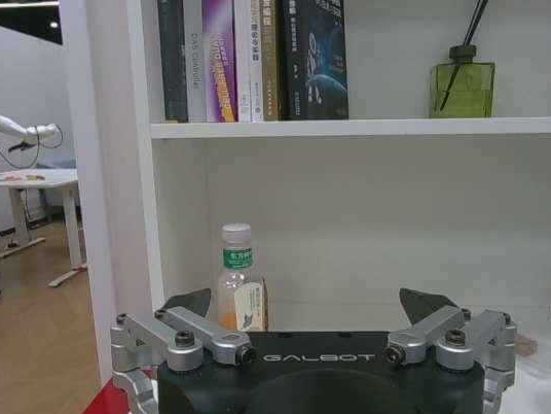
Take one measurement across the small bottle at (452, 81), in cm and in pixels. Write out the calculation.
Real size ≈ 9.5 cm
Edges: (431, 81), (492, 81)
Apparent size = 492 - 431 = 61 px
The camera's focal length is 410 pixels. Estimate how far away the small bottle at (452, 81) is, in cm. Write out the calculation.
Distance from the camera = focal length · real size / apparent size = 410 · 9.5 / 61 = 63.9 cm
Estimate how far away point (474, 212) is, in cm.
72.6
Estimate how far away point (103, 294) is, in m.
0.826
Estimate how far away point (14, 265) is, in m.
3.381
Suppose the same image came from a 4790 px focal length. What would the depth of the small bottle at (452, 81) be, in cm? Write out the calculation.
Distance from the camera = focal length · real size / apparent size = 4790 · 9.5 / 61 = 746.0 cm
